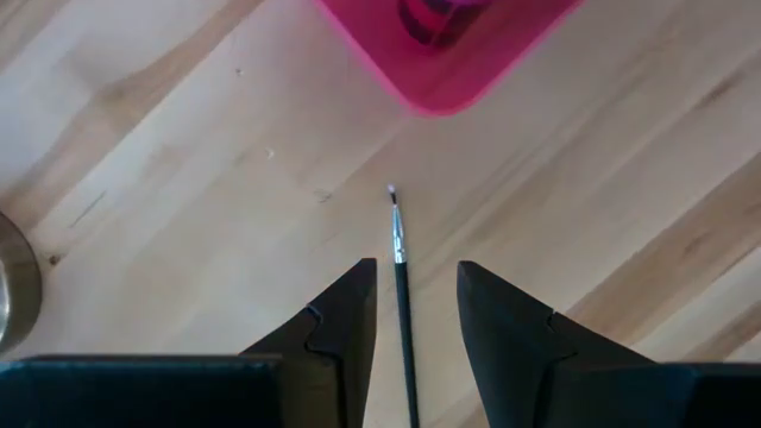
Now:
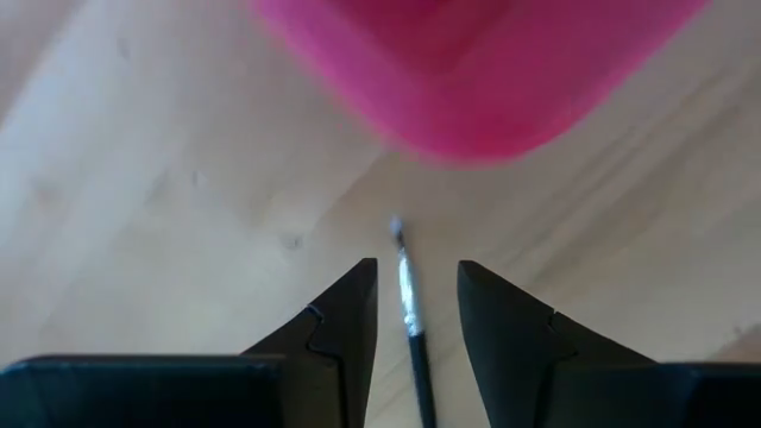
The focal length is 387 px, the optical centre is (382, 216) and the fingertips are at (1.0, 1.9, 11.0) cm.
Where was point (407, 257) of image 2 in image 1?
[398, 212]
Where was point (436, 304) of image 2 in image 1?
[417, 246]
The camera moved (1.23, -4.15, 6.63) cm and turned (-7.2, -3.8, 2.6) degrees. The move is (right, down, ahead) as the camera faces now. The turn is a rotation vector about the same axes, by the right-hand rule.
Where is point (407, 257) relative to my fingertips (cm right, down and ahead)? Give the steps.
Same point in image 1: (398, 212)
Lens distortion: small
Corrected for the turn = (398, 212) rotated by (7.2, 3.8, -2.6) degrees = (423, 162)
Shift in y = 162 − 257 = -95 px
Pixels from centre = 162 − 216 = -54 px
Depth = (focal length × move down − pixels from centre × move ahead) / shift = (387 × (-4.15) − (-54) × 6.63) / (-95) = (-1606.05 − (-358.02)) / (-95) = -1248.03 / (-95) = 13.1 cm
Right of the camera = (x − centre x) × depth / focal length = (407 − 382) × 13.1 / 387 = 0.8 cm
Down from the camera = (y − centre y) × depth / focal length = (257 − 216) × 13.1 / 387 = 1.4 cm
Offset = (right, down, depth) − fingertips = (0.8, 1.4, 13.1) − (1.0, 1.9, 11.0) = (-0.2, -0.5, 2.1) cm
Would the fingertips close on that exact spot? no
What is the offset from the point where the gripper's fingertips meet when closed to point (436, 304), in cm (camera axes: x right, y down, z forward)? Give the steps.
Same point in image 1: (417, 246)
Lens distortion: small
Corrected for the turn = (417, 246) rotated by (7.2, 3.8, -2.6) degrees = (443, 195)
Shift in y = 195 − 304 = -109 px
Pixels from centre = 195 − 216 = -21 px
Depth = (focal length × move down − pixels from centre × move ahead) / shift = (387 × (-4.15) − (-21) × 6.63) / (-109) = (-1606.05 − (-139.23)) / (-109) = -1466.82 / (-109) = 13.5 cm
Right of the camera = (x − centre x) × depth / focal length = (436 − 382) × 13.5 / 387 = 1.9 cm
Down from the camera = (y − centre y) × depth / focal length = (304 − 216) × 13.5 / 387 = 3.1 cm
Offset = (right, down, depth) − fingertips = (1.9, 3.1, 13.5) − (1.0, 1.9, 11.0) = (0.9, 1.2, 2.5) cm
Would the fingertips close on that exact spot? no
